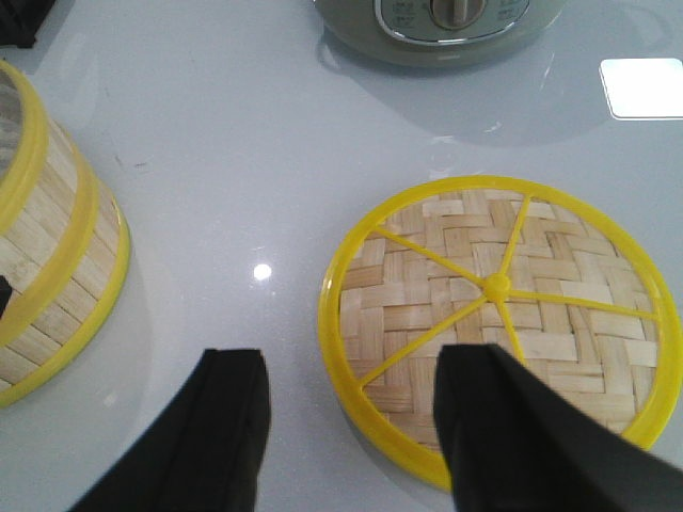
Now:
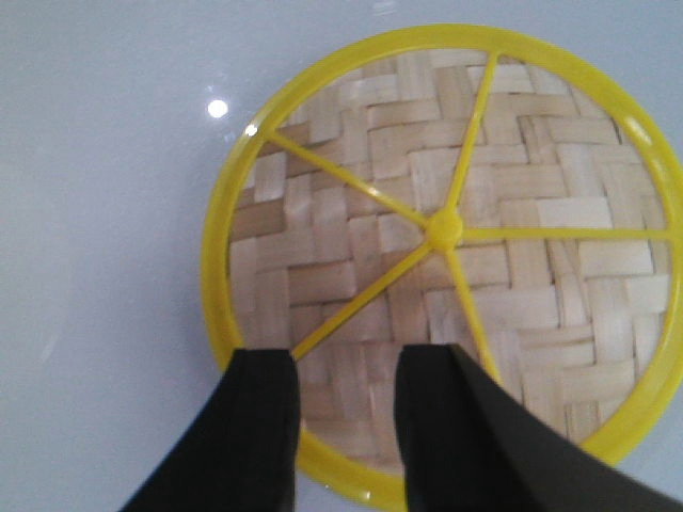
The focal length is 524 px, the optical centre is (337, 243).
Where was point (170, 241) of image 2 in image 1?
[292, 293]
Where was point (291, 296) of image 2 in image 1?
[386, 325]
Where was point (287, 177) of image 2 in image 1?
[386, 253]
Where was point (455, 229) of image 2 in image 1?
[505, 285]
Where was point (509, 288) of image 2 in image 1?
[542, 332]
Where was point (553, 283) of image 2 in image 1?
[572, 332]
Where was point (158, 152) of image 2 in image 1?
[291, 236]
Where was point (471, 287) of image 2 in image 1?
[515, 328]
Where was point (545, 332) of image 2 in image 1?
[567, 364]
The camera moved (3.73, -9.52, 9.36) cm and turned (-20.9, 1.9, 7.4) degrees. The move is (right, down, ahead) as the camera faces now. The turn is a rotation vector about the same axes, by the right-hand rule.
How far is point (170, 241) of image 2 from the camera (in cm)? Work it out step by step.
Match in image 1: (292, 293)
Lens distortion: small
Corrected for the turn = (292, 293) rotated by (20.9, -1.9, -7.4) degrees = (267, 105)
Parallax in y = 105 − 241 = -136 px
Pixels from centre = 105 − 243 = -138 px
Depth = (focal length × move down − pixels from centre × move ahead) ÷ parallax = (524 × (-9.52) − (-138) × 9.36) ÷ (-136) = (-4988.48 − (-1291.68)) ÷ (-136) = -3696.8 ÷ (-136) = 27.2 cm
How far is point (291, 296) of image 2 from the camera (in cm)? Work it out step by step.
Match in image 1: (386, 325)
Lens distortion: small
Corrected for the turn = (386, 325) rotated by (20.9, -1.9, -7.4) degrees = (367, 126)
Parallax in y = 126 − 296 = -170 px
Pixels from centre = 126 − 243 = -117 px
Depth = (focal length × move down − pixels from centre × move ahead) ÷ parallax = (524 × (-9.52) − (-117) × 9.36) ÷ (-170) = (-4988.48 − (-1095.12)) ÷ (-170) = -3893.36 ÷ (-170) = 22.9 cm
